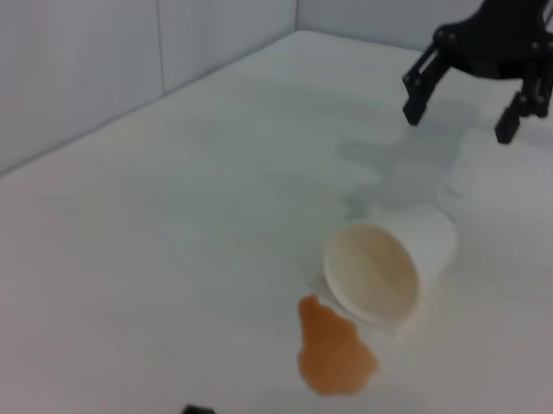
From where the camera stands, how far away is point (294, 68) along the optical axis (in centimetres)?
79.1

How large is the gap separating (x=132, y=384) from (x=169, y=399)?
2.4 centimetres

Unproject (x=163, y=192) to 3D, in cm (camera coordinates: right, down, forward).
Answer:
(-10.1, -1.3, 49.1)

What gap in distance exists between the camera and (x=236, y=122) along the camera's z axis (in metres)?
0.626

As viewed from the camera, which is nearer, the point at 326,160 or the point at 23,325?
the point at 23,325

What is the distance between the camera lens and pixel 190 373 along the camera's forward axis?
12.77 inches

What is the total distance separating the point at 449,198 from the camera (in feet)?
1.687

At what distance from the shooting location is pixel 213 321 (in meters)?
0.361

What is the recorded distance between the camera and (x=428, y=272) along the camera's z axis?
0.372 meters

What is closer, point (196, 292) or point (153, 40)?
point (196, 292)

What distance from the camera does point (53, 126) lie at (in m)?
0.530

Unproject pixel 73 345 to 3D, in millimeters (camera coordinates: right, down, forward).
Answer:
(-123, 84, 336)

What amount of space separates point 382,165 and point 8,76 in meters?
0.351

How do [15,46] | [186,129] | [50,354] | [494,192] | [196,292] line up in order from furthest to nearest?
[186,129] > [494,192] > [15,46] > [196,292] > [50,354]

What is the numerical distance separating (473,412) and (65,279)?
27.5 cm

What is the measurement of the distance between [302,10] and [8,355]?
30.41 inches

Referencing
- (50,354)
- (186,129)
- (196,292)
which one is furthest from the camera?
(186,129)

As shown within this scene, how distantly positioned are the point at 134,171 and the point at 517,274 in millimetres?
339

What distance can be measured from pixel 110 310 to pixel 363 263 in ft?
0.571

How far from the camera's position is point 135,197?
48.0 centimetres

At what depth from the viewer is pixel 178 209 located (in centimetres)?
46.8

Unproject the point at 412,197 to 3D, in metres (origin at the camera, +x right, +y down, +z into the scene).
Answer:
(0.125, -0.009, 0.511)

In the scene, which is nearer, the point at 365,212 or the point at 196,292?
the point at 196,292
